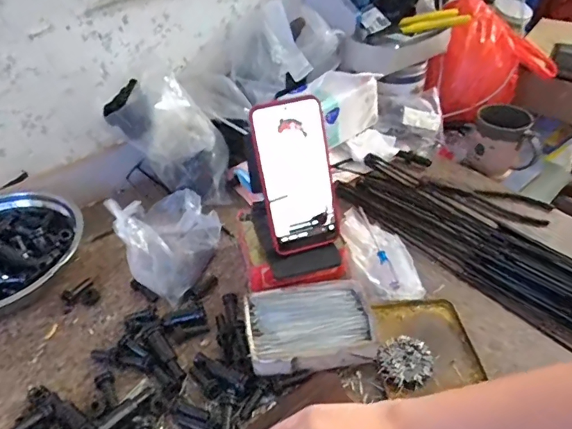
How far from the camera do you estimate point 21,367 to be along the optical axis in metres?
0.460

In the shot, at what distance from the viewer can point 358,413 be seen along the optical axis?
13.47 inches

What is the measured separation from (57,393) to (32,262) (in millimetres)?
148

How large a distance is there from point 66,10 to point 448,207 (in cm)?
58.7

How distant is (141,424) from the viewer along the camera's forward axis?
39.8 cm

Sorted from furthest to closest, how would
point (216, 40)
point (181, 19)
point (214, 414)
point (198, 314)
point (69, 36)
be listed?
1. point (216, 40)
2. point (181, 19)
3. point (69, 36)
4. point (198, 314)
5. point (214, 414)

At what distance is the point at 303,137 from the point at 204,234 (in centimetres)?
20.5

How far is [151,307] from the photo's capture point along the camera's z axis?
49.6 centimetres

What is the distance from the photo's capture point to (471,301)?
516mm

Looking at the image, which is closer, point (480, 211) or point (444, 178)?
point (480, 211)

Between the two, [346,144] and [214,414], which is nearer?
[214,414]

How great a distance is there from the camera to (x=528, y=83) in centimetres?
86.2

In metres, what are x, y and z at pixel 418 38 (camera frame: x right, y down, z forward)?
(0.238, -0.315, 0.787)

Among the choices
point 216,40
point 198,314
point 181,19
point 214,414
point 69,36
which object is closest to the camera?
point 214,414

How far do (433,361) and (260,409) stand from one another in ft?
0.604

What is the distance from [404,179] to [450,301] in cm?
23.1

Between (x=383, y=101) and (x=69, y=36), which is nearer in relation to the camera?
(x=69, y=36)

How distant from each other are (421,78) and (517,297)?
44.0 cm

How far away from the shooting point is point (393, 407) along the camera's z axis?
1.134 ft

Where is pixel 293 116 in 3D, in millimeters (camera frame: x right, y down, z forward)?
(8, -102, 457)

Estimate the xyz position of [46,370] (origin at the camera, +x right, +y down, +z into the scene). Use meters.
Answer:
(-0.253, 0.165, 0.459)

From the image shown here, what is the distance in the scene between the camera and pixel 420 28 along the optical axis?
31.21 inches

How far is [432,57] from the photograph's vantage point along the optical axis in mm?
825
